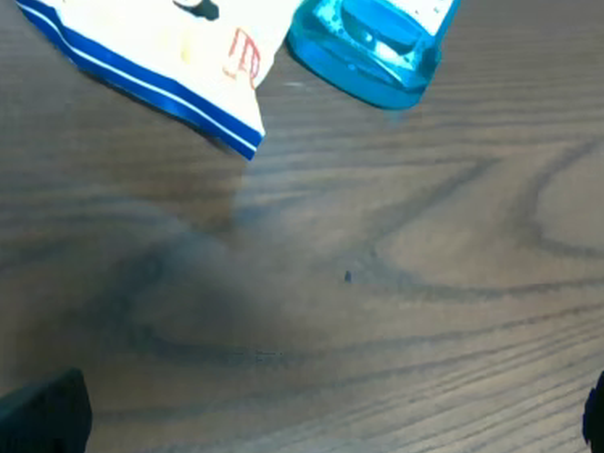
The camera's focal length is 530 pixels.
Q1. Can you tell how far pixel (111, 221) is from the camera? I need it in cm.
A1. About 22.2cm.

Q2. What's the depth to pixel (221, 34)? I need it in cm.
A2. About 21.4cm.

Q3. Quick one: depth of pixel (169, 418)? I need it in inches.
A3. About 7.9in.

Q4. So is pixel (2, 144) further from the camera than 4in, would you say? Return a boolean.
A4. True

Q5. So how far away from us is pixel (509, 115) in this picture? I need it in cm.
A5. About 29.8cm.

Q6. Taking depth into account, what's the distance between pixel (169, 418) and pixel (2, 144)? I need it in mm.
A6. About 131mm.

